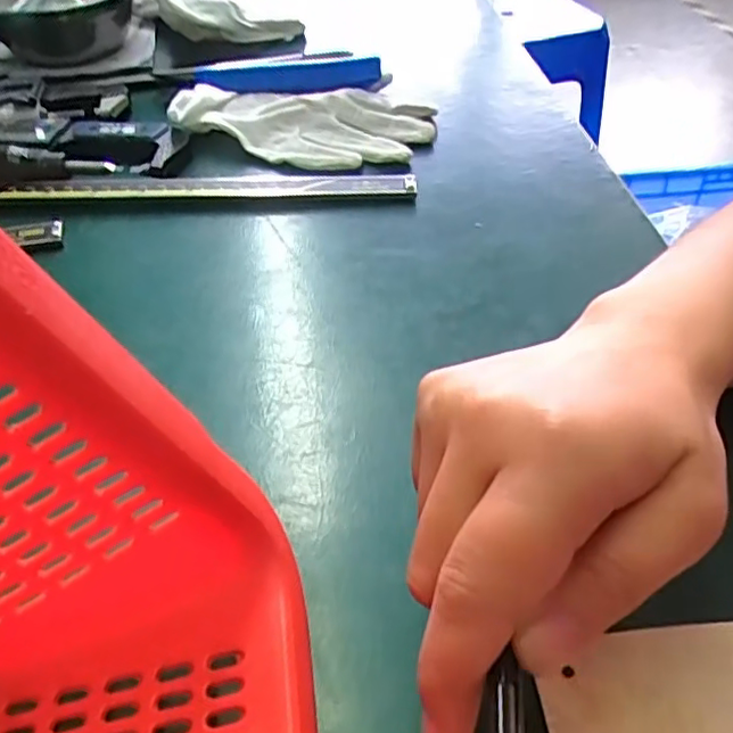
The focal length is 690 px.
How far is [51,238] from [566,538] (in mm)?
293

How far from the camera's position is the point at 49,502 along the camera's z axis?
0.568 ft

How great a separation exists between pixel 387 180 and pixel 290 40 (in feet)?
0.65

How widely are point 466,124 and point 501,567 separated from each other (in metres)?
0.33

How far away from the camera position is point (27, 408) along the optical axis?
0.504ft

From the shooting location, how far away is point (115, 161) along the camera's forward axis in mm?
374

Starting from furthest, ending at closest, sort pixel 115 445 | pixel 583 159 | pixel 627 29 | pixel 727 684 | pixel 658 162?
pixel 658 162 → pixel 627 29 → pixel 583 159 → pixel 727 684 → pixel 115 445

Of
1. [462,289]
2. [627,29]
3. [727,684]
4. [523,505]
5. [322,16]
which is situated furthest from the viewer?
[627,29]

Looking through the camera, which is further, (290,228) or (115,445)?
(290,228)

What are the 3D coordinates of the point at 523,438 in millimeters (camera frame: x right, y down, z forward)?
(35, 16, 155)

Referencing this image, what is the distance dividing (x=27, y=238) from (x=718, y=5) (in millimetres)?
2389

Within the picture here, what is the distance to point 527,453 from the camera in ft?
0.50

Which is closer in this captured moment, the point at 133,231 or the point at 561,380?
the point at 561,380

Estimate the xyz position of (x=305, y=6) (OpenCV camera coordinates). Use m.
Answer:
(-0.062, -0.368, 0.708)

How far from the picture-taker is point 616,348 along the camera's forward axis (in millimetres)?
196

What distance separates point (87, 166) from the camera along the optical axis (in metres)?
0.37

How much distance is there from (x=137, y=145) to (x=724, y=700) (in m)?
0.37

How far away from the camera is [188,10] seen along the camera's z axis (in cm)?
45.8

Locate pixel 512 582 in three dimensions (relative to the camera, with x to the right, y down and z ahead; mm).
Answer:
(31, 45, 145)

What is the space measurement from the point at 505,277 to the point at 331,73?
0.605 feet

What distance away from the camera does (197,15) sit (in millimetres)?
458

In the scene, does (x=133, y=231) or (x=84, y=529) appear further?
(x=133, y=231)

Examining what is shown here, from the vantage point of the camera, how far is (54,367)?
0.489ft
